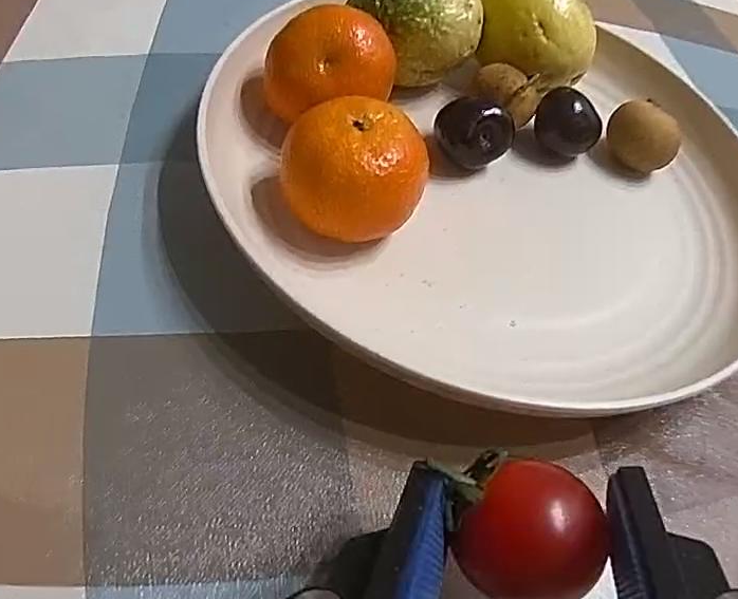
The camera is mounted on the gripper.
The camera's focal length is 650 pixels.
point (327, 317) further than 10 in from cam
no
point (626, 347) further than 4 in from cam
yes
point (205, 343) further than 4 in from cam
yes
